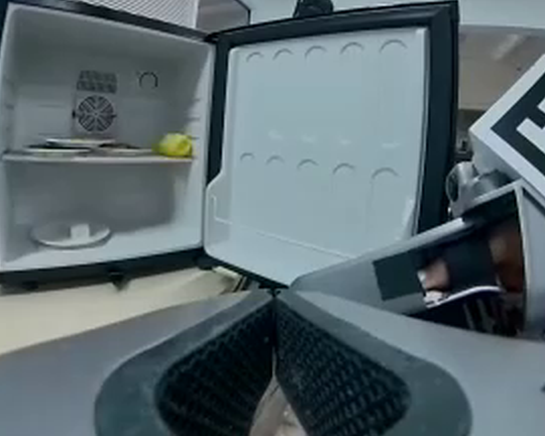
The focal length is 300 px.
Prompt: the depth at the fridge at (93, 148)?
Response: Roughly 50.9 centimeters

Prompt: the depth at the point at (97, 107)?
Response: Roughly 59.5 centimeters

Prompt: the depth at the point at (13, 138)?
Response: Roughly 48.6 centimeters

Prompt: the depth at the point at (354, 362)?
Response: Roughly 8.0 centimeters

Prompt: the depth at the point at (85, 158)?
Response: Roughly 47.8 centimeters

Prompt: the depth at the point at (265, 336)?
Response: Roughly 11.0 centimeters

